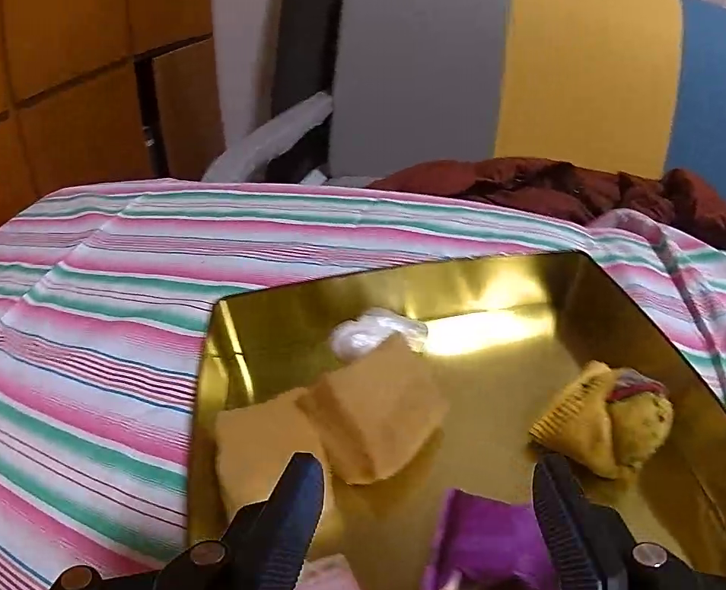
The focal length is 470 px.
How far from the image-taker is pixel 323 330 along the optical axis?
0.336 meters

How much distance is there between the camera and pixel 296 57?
107.5cm

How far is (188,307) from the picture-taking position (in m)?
0.385

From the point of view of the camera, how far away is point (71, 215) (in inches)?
22.98

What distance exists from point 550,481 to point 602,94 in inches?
38.22

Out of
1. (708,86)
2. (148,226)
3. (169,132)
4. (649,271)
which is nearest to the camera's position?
(649,271)

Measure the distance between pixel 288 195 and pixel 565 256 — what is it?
0.341 m

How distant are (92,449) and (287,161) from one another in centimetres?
101.0

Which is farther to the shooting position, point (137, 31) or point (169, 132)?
point (169, 132)

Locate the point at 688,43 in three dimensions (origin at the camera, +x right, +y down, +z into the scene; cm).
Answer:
(66.1, -56.7, 71.3)

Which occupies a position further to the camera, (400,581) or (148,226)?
(148,226)

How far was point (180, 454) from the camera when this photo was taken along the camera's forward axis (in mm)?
266

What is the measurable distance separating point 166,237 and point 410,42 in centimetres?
71.6

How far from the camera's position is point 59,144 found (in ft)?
2.661

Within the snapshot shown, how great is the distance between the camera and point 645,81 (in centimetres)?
77.6

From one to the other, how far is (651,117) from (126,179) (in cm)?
122.2

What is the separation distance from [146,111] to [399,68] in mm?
673

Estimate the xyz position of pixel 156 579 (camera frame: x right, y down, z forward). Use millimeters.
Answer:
(-39, 49, 67)

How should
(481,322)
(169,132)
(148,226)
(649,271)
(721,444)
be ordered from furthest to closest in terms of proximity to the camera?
(169,132), (148,226), (649,271), (481,322), (721,444)

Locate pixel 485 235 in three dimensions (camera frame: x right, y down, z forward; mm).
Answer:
(120, -60, 451)

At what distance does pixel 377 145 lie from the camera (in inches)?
40.57

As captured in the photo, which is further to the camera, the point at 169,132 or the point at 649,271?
the point at 169,132

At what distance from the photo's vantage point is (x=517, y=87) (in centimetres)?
87.6
